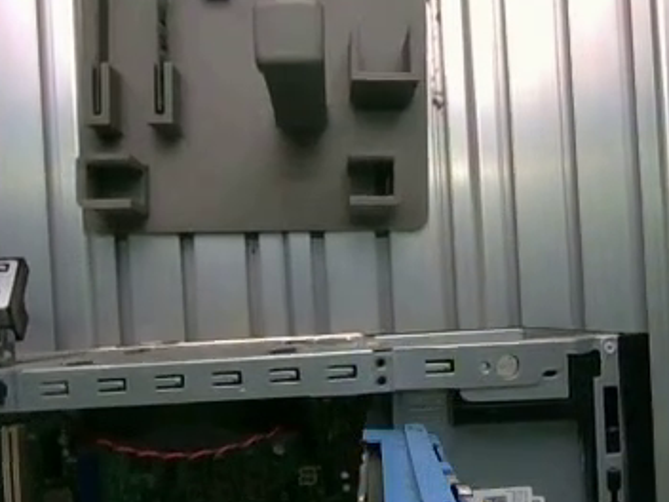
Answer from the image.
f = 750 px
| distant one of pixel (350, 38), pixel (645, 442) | Pixel (350, 38) |
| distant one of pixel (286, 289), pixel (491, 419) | Pixel (286, 289) |
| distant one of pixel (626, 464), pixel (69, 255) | Pixel (69, 255) |
